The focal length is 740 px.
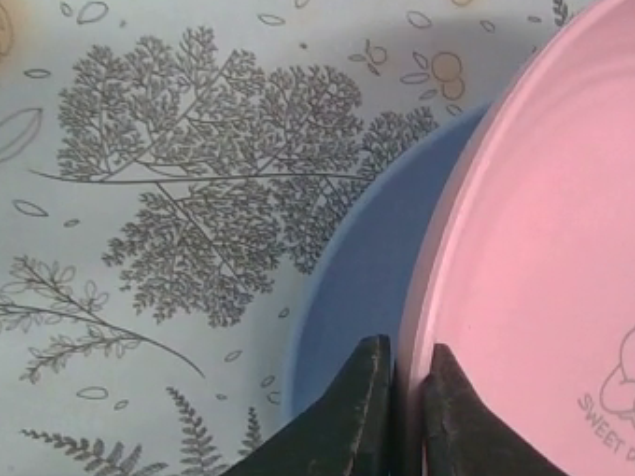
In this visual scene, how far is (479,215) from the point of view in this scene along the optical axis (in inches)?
5.81

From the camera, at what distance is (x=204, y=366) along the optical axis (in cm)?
24.1

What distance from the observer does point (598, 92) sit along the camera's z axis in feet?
0.540

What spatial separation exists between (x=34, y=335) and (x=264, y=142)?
8.8cm

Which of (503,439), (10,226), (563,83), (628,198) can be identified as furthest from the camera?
(10,226)

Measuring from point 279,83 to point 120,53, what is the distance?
4.5 cm

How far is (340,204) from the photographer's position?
9.59 inches

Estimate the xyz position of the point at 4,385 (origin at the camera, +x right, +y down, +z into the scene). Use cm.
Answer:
(-9.1, 4.3, 22.5)

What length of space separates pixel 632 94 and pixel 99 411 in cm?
18.0

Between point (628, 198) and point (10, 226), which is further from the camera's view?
point (10, 226)

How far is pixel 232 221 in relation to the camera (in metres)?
0.234

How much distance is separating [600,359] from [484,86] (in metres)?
0.111

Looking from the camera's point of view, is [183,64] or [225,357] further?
[225,357]

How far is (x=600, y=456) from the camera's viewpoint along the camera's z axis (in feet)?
0.581

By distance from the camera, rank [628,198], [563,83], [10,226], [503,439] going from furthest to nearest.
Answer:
1. [10,226]
2. [628,198]
3. [563,83]
4. [503,439]

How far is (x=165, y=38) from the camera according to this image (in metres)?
0.217

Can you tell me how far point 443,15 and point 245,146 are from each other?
7.7cm

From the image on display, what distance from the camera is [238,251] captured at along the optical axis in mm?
236

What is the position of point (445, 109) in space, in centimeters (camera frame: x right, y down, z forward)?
(4.3, -4.3, 24.6)

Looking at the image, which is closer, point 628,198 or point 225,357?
point 628,198

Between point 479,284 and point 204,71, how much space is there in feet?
0.370

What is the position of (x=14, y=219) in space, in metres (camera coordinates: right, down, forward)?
(-0.084, -0.005, 0.216)

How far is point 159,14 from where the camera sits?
215mm
